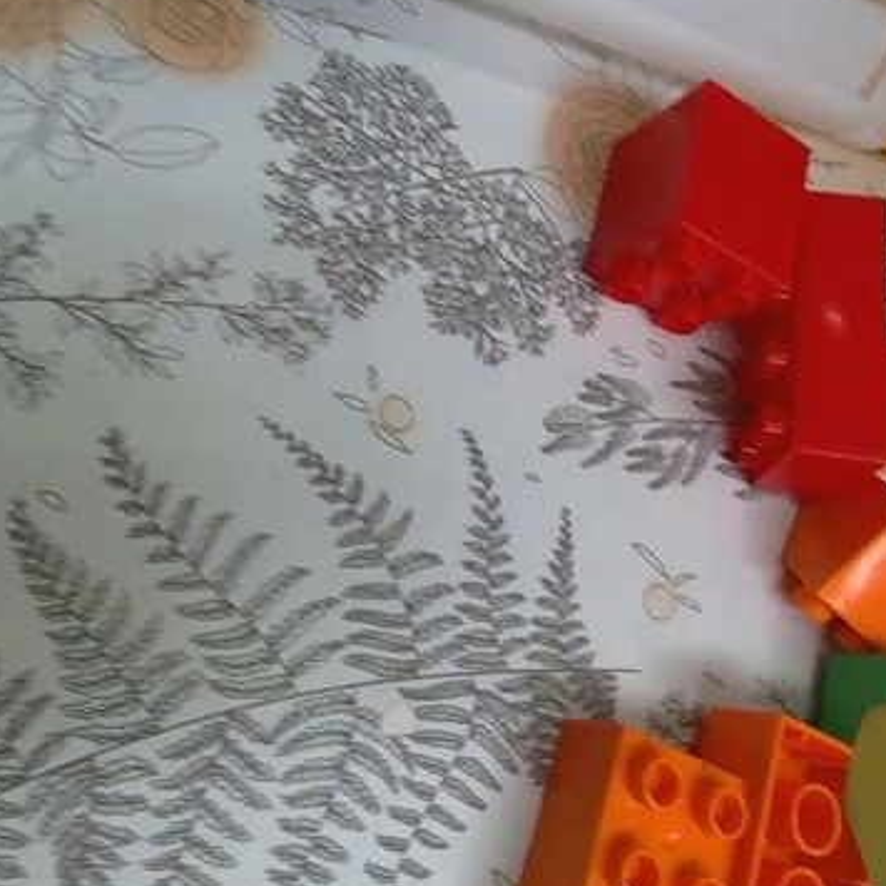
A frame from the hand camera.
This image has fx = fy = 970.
To face the small red plastic brick at pixel x=700, y=212 head-on, the arm should shift in its camera frame up.
Measured left/right from the fingertips, the small red plastic brick at pixel x=700, y=212 sits 69 mm to the right.
Ignoring sideways offset, the small red plastic brick at pixel x=700, y=212 is ahead of the fingertips along the gripper's pointing direction by 125 mm.
